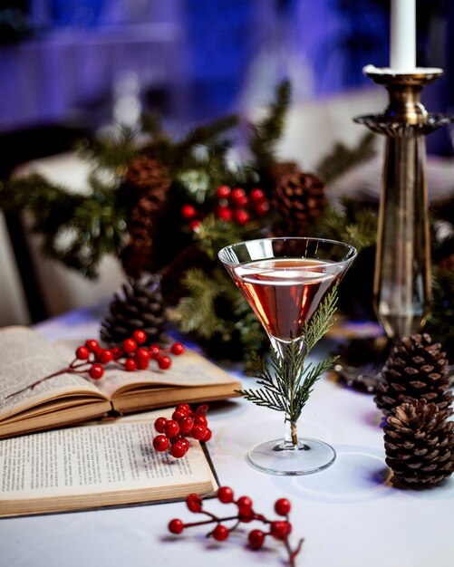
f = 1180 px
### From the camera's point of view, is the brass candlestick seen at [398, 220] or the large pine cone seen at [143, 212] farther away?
That would be the large pine cone.

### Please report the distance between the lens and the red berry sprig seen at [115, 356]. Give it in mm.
About 991 mm from the camera.

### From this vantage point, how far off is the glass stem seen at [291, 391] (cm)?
Close to 85.1 cm.

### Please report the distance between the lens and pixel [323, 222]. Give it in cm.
Depth: 109.1 cm.

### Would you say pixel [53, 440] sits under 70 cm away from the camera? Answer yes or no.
No.

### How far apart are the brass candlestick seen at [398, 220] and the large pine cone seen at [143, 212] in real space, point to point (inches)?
About 11.1 in apart.

